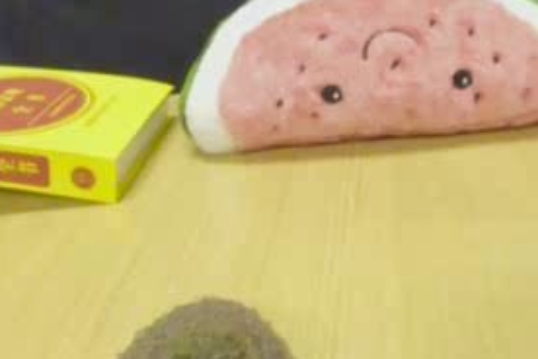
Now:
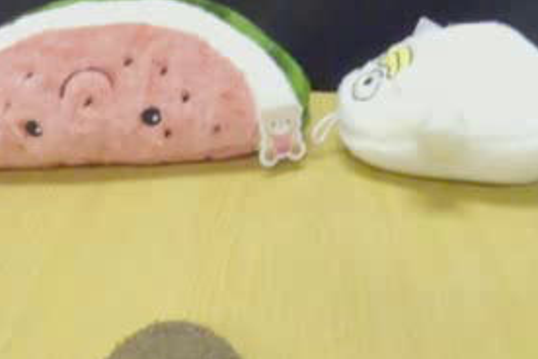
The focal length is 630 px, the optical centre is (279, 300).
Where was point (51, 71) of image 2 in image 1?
[349, 31]
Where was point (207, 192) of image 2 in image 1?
[512, 159]
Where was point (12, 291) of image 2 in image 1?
[390, 263]
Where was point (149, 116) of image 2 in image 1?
[459, 78]
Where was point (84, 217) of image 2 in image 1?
[416, 188]
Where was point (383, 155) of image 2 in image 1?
out of view
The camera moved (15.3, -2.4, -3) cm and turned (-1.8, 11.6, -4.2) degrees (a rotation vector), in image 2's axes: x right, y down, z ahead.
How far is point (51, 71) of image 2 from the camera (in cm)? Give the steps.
In image 1: (349, 31)
Lens distortion: too large to triangulate
Estimated depth ≈ 41.9 cm
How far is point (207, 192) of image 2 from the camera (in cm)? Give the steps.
In image 1: (512, 159)
Lens distortion: too large to triangulate
Estimated depth ≈ 46.8 cm
